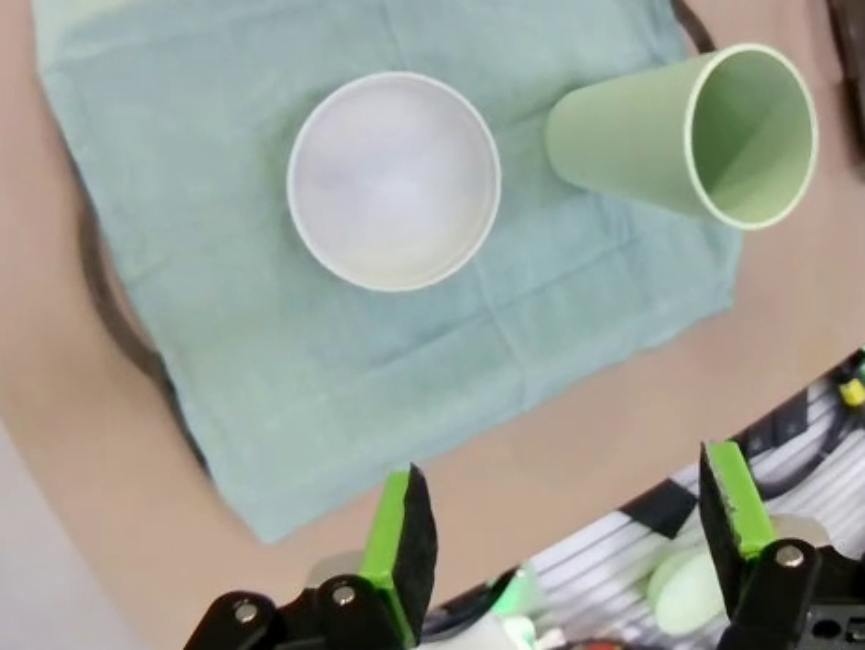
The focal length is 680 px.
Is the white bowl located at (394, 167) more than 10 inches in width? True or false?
False

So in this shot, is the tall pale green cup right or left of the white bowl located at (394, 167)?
Right

